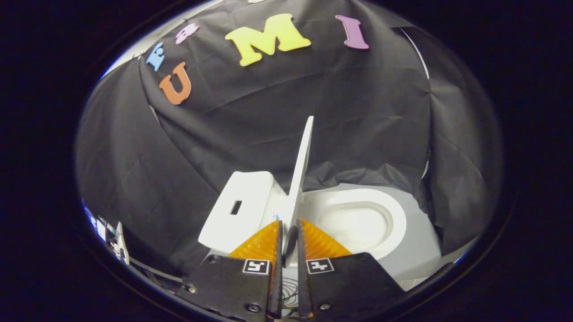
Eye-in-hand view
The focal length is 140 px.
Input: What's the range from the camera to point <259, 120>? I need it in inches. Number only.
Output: 36.2
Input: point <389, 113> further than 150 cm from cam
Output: nope
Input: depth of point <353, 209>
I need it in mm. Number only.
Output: 531
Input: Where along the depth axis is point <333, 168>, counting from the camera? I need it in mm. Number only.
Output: 1182
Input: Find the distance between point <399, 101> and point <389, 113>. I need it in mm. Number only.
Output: 129
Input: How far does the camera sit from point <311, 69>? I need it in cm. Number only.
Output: 62.3
